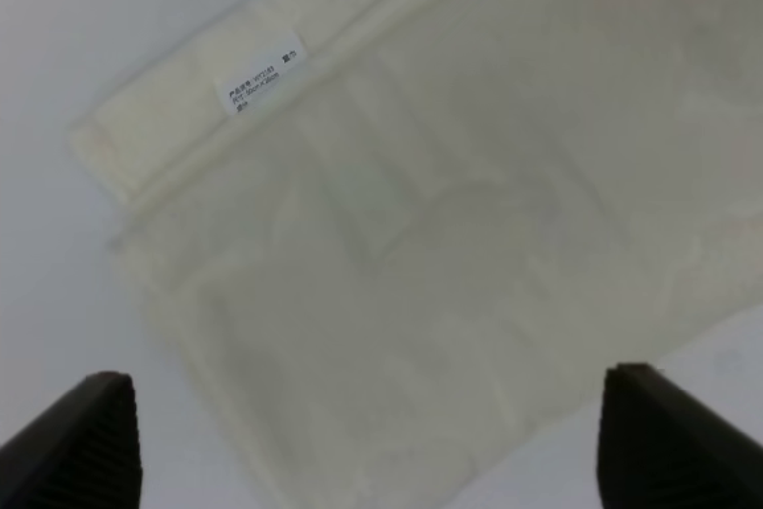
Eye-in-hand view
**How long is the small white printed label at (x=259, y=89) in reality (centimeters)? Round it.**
Roughly 3 cm at its longest.

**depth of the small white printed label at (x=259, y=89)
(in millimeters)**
That's 232 mm.

